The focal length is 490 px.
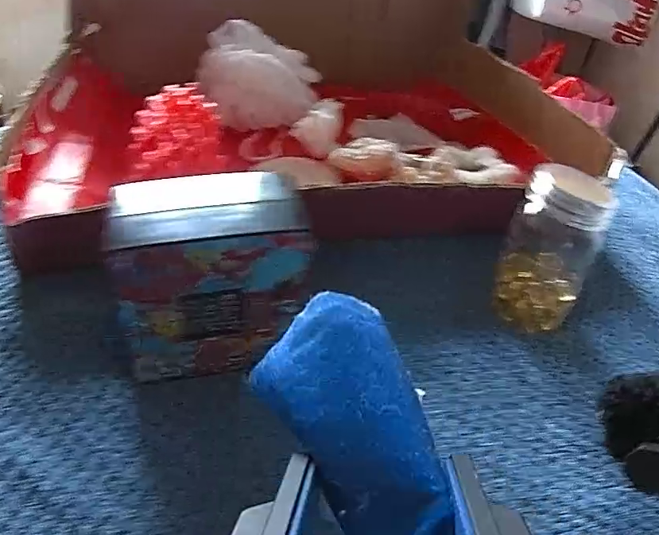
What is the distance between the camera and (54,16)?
1.419 meters

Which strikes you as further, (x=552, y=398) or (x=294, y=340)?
(x=552, y=398)

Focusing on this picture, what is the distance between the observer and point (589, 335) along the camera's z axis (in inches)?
9.23

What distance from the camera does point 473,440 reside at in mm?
175

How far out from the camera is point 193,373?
183 mm

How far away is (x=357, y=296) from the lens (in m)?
0.232

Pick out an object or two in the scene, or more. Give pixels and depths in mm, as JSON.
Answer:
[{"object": "blue rolled cloth", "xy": [359, 429], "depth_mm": 112}]

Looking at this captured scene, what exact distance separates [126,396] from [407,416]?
11.4 cm

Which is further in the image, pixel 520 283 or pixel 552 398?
pixel 520 283

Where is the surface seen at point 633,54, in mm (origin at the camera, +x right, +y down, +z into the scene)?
(738, -577, 978)

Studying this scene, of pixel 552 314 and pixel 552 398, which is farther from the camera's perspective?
pixel 552 314

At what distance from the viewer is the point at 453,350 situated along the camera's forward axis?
0.700 feet

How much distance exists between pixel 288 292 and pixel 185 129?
0.415 ft

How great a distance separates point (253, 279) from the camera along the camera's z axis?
0.538 feet

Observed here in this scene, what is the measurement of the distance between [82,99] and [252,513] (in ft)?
1.134

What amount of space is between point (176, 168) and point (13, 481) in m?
0.159

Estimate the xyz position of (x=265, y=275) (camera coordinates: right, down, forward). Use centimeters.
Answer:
(-2.2, 0.2, 16.5)

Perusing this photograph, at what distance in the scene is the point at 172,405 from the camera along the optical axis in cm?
17.2
